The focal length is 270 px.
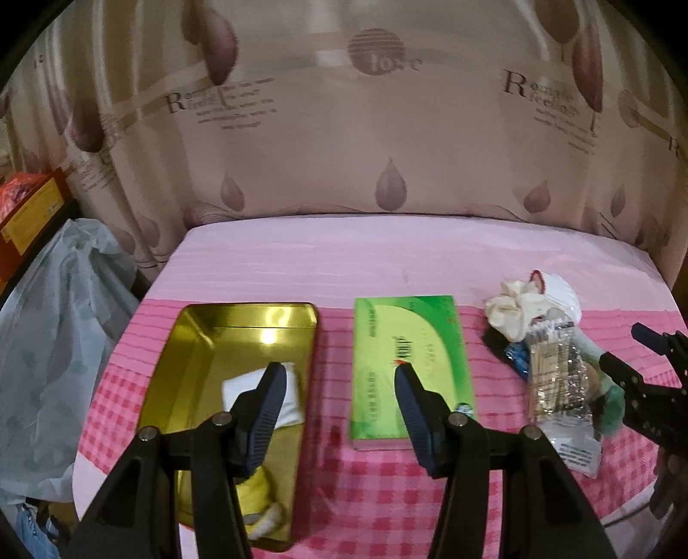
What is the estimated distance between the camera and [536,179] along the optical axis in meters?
0.330

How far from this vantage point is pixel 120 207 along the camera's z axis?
1.301ft

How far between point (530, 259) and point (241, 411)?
1.460 ft

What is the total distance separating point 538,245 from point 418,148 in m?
0.268

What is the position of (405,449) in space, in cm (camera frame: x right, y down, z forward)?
(5.9, 13.6, 20.0)

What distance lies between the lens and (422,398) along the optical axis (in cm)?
8.9

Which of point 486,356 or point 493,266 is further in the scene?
point 493,266

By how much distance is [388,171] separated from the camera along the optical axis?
393mm

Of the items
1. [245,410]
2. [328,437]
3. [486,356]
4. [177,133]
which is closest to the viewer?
[245,410]

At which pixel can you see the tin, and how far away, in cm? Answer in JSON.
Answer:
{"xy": [241, 344], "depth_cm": 30.0}

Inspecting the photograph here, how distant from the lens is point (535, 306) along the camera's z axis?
22.4 cm

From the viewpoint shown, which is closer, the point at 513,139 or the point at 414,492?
the point at 414,492

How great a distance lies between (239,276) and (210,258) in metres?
0.096

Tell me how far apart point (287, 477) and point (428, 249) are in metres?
0.351

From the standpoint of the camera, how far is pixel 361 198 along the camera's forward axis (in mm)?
435

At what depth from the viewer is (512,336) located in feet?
0.746

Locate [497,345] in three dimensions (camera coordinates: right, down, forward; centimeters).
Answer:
(17.6, 5.5, 25.3)

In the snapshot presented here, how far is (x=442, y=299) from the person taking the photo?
9.30 inches

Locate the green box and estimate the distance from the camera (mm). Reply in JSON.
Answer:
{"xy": [381, 358], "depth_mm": 202}
